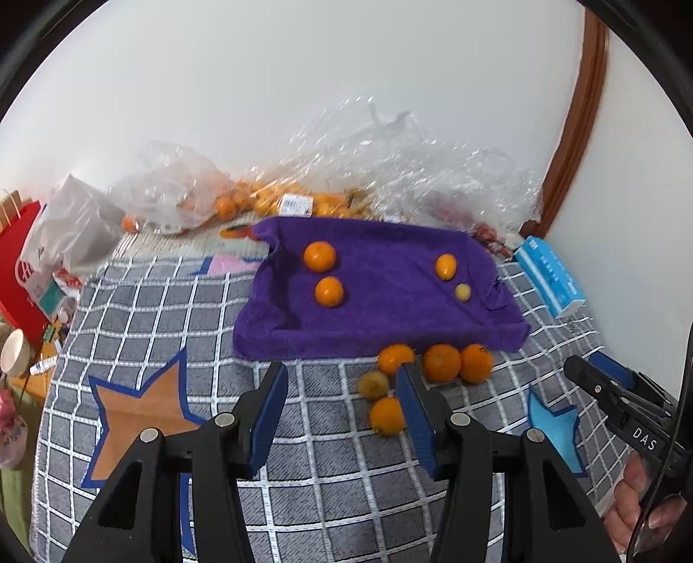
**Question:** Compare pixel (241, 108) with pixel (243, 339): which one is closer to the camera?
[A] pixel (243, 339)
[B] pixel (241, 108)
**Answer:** A

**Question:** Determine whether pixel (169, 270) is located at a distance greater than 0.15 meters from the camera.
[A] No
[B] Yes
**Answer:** B

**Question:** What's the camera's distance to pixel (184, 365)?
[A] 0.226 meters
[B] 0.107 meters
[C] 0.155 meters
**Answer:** A

